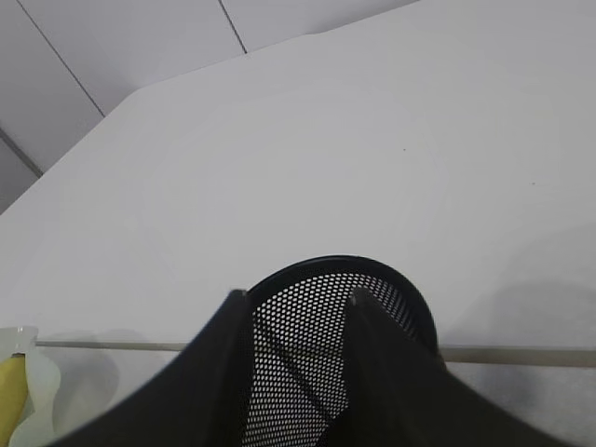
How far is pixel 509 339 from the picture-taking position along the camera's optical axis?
0.23 metres

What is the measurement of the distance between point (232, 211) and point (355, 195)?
0.418 feet

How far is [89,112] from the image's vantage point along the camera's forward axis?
1.06 m

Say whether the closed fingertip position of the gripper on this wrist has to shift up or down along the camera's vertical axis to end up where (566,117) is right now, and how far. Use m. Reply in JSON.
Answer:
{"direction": "up", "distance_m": 0.090}

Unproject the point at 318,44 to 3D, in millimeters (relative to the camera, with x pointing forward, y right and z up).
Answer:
(717, 28, 252)

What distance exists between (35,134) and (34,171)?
14.5cm

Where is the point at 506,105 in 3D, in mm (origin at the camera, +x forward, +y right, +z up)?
(385, 172, 83)

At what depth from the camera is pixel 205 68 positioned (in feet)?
2.89

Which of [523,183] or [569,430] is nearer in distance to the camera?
[569,430]

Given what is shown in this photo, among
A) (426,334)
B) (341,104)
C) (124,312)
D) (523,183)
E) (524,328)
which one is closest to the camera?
(426,334)

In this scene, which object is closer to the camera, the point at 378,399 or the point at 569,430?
the point at 378,399

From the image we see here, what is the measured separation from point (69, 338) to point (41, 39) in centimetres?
79.7

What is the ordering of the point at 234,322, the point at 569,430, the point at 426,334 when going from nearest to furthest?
1. the point at 234,322
2. the point at 426,334
3. the point at 569,430

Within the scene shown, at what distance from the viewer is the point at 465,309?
9.98 inches

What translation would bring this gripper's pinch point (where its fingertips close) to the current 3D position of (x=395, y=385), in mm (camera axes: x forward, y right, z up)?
(-46, 17, -4)

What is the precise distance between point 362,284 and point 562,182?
0.632 ft

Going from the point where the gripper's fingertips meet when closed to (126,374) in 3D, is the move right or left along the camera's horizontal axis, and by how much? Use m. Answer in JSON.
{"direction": "left", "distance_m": 0.122}

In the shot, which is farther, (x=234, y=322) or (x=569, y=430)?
(x=569, y=430)

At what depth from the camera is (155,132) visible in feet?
2.36

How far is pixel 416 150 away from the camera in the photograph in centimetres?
38.9

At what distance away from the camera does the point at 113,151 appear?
0.73 metres

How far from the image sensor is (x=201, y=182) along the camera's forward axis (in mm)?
515

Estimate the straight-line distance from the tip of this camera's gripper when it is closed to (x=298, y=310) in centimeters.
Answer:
6.9

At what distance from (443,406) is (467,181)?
0.941 feet

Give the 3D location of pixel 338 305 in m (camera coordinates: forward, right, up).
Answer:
(0.186, 0.016, -0.041)

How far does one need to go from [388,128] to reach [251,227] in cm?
16.1

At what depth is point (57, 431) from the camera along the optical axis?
0.31 metres
